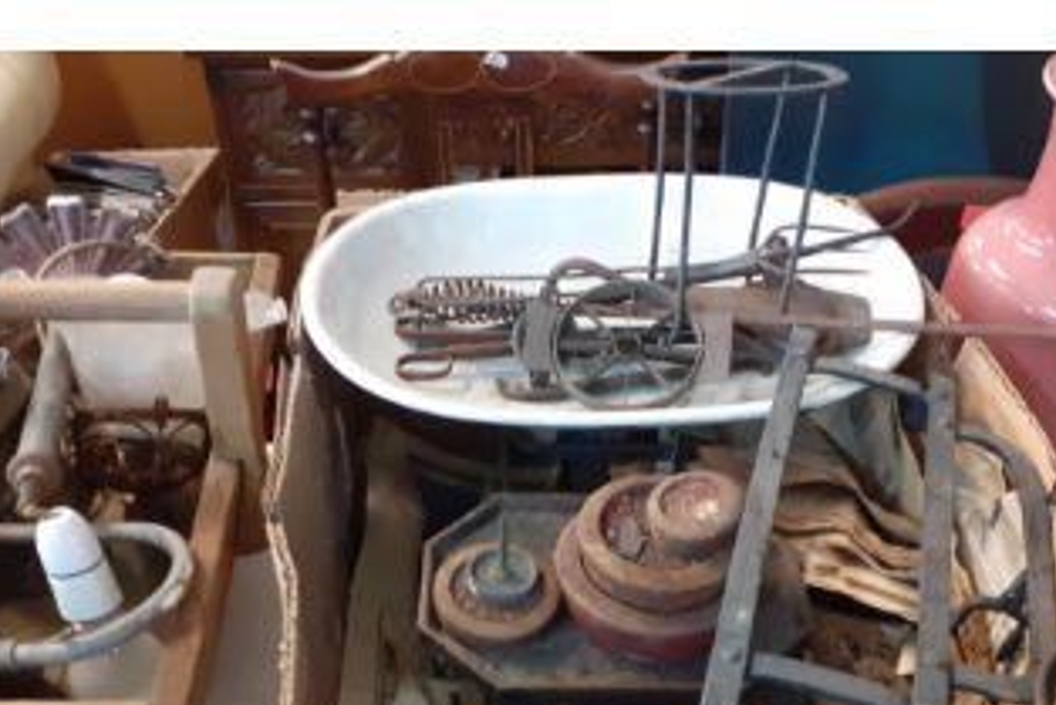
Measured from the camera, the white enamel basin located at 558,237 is 1.37 meters away.
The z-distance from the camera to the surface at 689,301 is 1.25 meters.
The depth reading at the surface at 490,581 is 1.10 meters.
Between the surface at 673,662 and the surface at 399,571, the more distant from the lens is the surface at 399,571.
